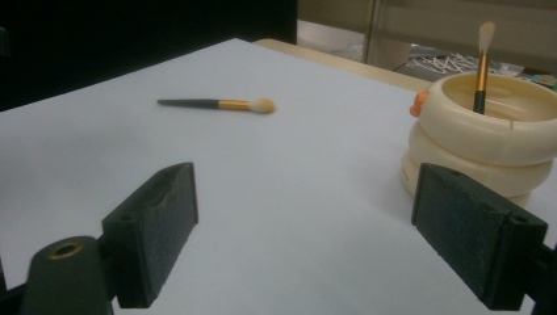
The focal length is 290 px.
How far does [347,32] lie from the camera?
8.631ft

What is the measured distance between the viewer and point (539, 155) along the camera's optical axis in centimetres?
18.6

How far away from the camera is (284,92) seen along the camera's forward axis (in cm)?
44.9

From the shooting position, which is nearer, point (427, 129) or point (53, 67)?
point (427, 129)

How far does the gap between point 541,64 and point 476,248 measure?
1.690 m

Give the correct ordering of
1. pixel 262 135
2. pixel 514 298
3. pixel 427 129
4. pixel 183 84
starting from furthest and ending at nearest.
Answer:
pixel 183 84 → pixel 262 135 → pixel 427 129 → pixel 514 298

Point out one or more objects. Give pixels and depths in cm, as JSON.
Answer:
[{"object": "cream ringed holder", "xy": [485, 131], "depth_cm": 19.3}]

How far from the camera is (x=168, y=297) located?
20.9 centimetres

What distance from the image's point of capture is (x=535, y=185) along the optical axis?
20.5 cm

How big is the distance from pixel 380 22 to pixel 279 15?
0.657 meters

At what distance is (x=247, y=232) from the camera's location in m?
0.250

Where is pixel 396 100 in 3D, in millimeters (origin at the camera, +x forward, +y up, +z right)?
(415, 83, 172)

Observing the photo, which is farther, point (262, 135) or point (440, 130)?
point (262, 135)

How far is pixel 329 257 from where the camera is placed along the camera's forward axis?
0.747ft

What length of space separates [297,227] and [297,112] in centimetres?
19.7

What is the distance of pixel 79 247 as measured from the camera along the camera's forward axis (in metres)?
0.062

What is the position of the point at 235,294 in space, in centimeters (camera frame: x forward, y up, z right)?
(20.8, -10.0, -3.1)

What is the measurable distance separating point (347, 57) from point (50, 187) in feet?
7.297
